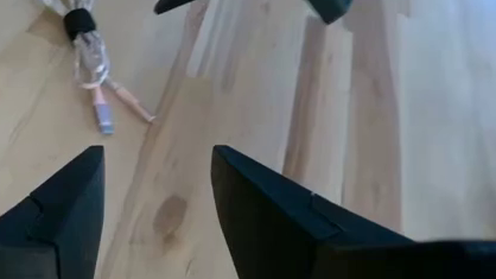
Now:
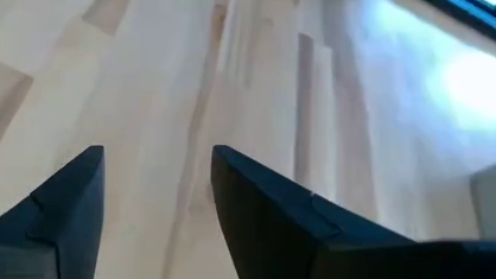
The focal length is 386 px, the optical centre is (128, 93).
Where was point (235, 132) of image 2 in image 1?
[203, 145]
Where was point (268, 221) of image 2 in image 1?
on the gripper
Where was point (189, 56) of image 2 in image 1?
[153, 59]
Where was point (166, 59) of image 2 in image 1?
[123, 66]
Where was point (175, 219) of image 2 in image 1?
[109, 253]
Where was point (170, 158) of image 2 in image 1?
[112, 181]
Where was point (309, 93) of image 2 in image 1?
[313, 89]
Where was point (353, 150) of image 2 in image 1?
[372, 157]
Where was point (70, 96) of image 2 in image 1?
[2, 118]
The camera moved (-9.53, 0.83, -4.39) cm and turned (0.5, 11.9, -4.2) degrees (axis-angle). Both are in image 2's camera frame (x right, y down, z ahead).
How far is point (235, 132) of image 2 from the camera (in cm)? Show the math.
Match in image 1: (203, 145)
Lens distortion: small
With the camera's turn undone = (203, 145) rotated by (-0.5, -11.9, 4.2) degrees = (118, 150)
Shift in x = 118 - 235 = -117 px
Pixels from centre = 118 - 128 = -10 px
Depth = (focal length · move right - pixels from centre · move ahead) / shift = (386 · (-9.53) - (-10) · (-4.39)) / (-117) = (-3678.58 - 43.9) / (-117) = -3722.48 / (-117) = 31.8 cm
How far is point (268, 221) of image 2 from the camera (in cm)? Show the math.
Match in image 1: it moves with the camera, so can't triangulate
Estimated depth ≈ 7.2 cm
